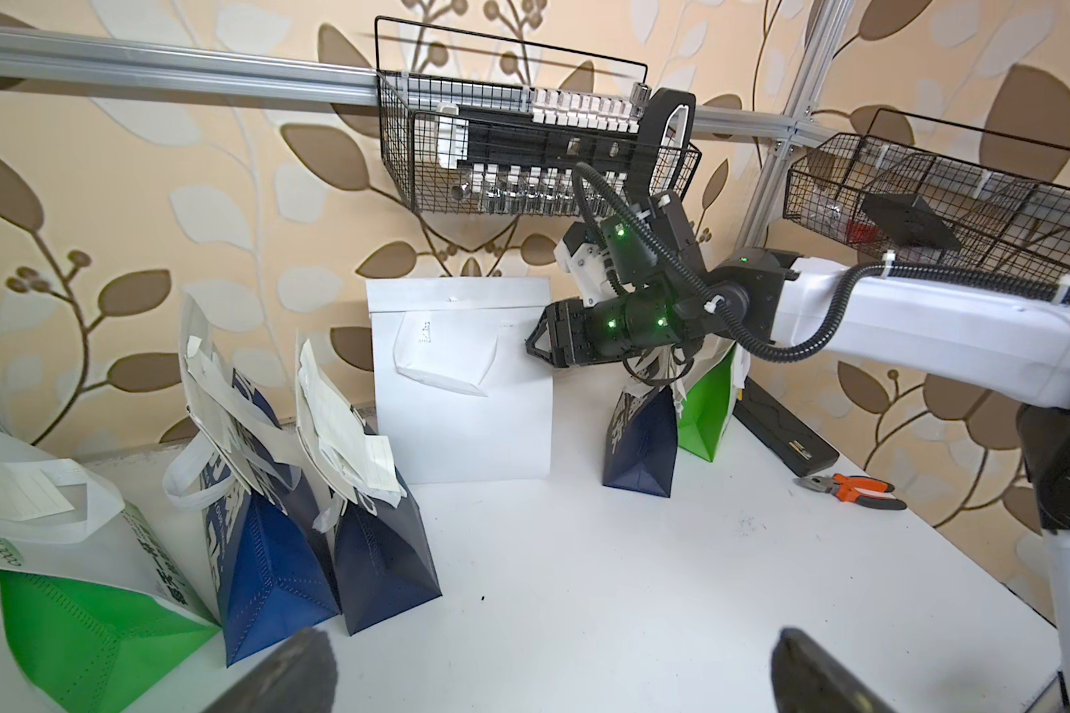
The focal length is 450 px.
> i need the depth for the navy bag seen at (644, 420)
Measured from the camera, the navy bag seen at (644, 420) is 59.7 centimeters away.
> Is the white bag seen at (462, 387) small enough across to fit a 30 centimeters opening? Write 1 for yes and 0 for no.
1
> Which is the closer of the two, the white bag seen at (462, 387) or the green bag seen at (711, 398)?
In the depth comparison of the white bag seen at (462, 387) and the green bag seen at (711, 398), the closer one is the white bag.
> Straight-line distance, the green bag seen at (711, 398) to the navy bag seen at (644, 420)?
The Euclidean distance from the green bag seen at (711, 398) to the navy bag seen at (644, 420) measures 15.5 centimeters.
